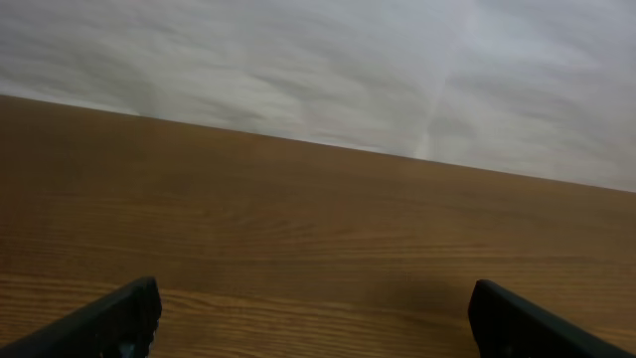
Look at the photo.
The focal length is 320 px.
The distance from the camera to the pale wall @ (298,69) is 58.1 cm.
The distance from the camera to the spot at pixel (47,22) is 54.0 cm.
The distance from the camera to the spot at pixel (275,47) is 56.3 cm.
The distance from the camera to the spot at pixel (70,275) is 29.0 cm.
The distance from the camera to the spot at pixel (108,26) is 54.4 cm.
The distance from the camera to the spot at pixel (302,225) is 41.3 cm.
